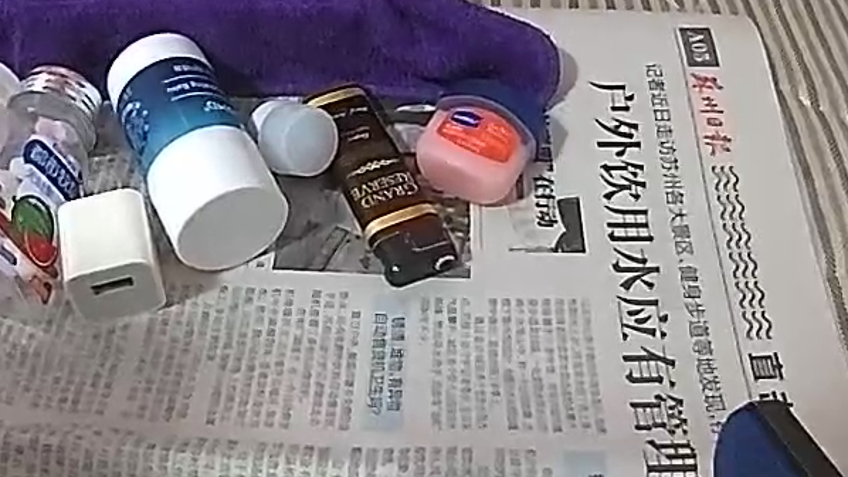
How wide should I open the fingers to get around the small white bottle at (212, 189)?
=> 3.4 centimetres
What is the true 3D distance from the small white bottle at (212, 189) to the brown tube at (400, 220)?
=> 5.8 centimetres
